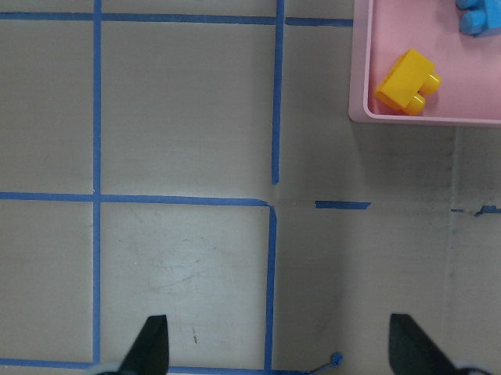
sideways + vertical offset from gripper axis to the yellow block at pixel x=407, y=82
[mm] right by 177 millimetres, up by 157 millimetres
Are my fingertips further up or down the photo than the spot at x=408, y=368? up
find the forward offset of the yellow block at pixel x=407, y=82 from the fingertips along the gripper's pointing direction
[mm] 298 millimetres
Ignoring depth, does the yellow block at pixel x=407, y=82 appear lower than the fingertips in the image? no
